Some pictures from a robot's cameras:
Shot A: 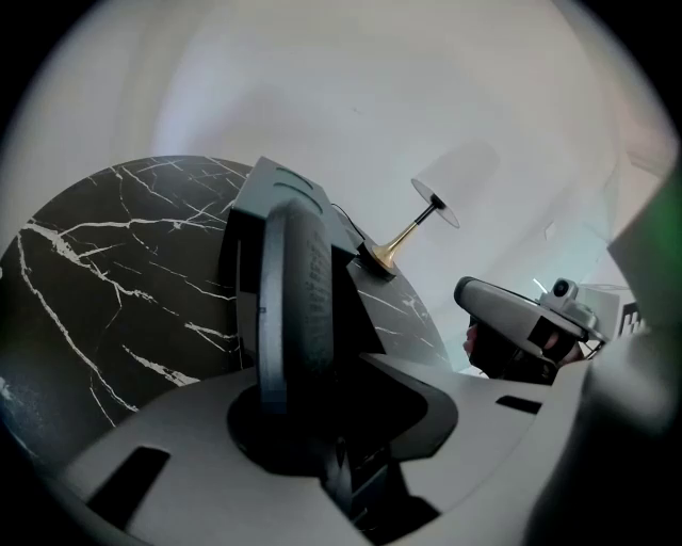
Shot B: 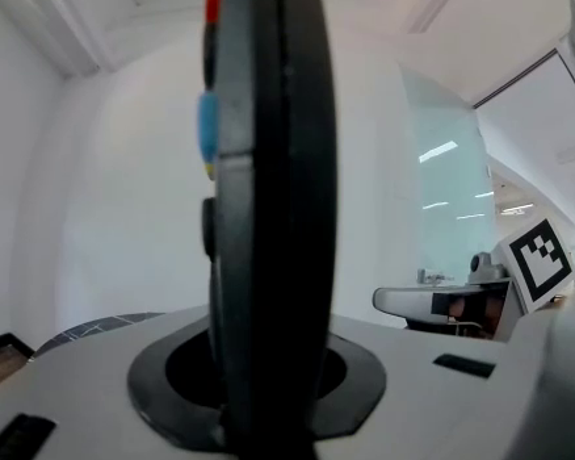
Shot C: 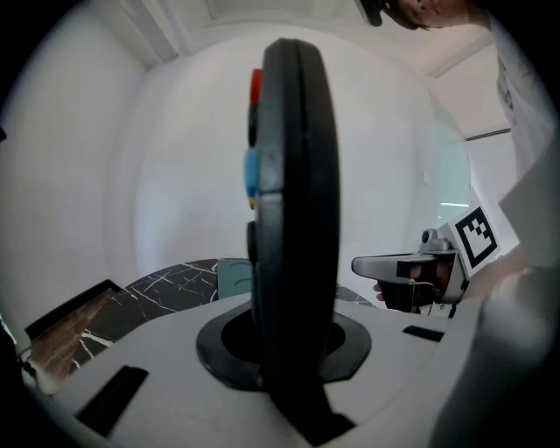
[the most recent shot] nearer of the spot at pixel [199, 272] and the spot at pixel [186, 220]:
the spot at pixel [199, 272]
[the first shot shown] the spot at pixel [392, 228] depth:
22 in
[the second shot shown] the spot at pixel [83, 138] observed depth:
26 in
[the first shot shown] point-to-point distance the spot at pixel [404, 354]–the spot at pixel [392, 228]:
18 in
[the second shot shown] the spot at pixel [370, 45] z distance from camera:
40 in
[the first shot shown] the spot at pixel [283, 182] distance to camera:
9 in
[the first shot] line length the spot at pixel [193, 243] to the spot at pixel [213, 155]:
22 in
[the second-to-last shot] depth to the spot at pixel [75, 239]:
26 in
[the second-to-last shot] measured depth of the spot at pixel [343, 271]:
37 in
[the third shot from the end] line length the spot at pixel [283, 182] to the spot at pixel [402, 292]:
15 in
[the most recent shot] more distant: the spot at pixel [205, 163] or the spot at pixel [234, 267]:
the spot at pixel [205, 163]
